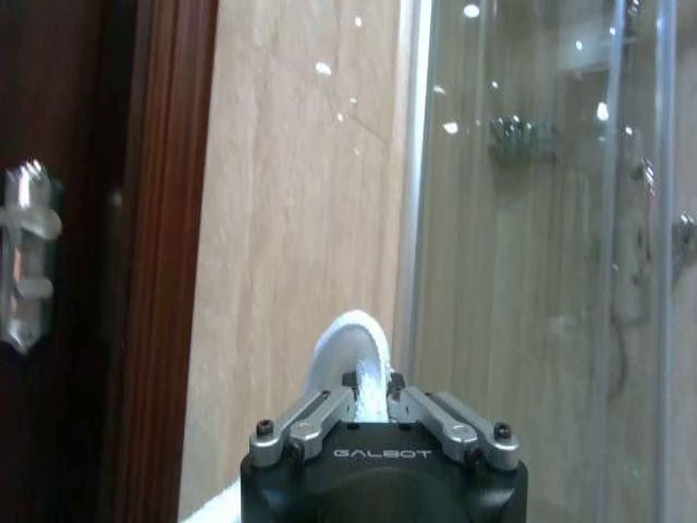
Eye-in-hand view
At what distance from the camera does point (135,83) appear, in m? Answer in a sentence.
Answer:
Point (135,83) has a depth from the camera of 0.388 m.
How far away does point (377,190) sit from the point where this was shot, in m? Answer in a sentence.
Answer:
The distance between the lens and point (377,190) is 0.724 m.
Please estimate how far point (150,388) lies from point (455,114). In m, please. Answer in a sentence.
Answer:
The segment joining point (150,388) and point (455,114) has a length of 0.692 m.
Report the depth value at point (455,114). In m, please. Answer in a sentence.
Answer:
The range from the camera to point (455,114) is 0.785 m.
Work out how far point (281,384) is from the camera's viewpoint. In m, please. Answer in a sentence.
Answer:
In this image, the depth of point (281,384) is roughly 0.535 m.
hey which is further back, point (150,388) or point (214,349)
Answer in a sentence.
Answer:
Of the two, point (150,388) and point (214,349), the farther is point (214,349).
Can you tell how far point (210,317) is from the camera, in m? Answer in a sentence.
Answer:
Relative to the camera, point (210,317) sits at a depth of 0.440 m.
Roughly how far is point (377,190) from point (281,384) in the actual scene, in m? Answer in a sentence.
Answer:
The estimated distance from point (281,384) to point (377,190) is 0.348 m.
